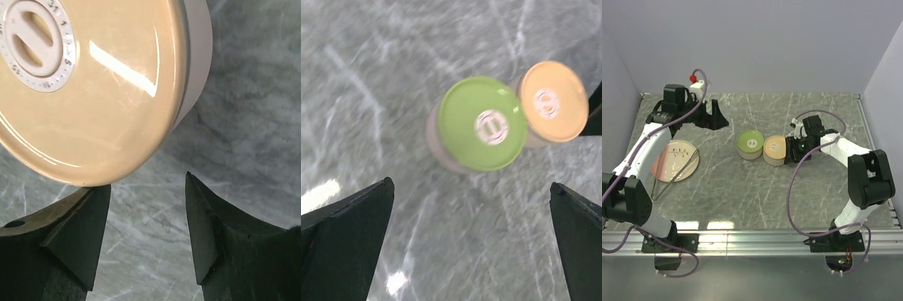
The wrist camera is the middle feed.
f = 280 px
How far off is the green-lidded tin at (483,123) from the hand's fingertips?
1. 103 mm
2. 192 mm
2
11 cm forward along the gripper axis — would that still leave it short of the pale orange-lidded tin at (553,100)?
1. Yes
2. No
1
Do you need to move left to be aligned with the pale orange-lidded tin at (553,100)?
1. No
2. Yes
1
